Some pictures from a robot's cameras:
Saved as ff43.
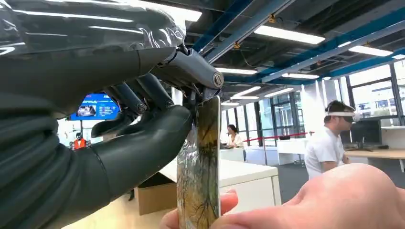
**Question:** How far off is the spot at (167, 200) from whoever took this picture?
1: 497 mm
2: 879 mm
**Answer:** 2

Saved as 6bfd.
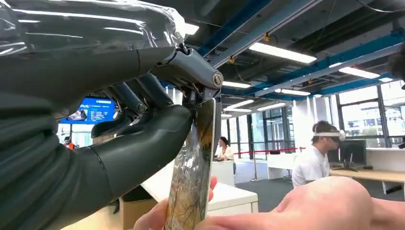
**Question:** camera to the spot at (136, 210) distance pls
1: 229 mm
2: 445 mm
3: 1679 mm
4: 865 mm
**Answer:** 4

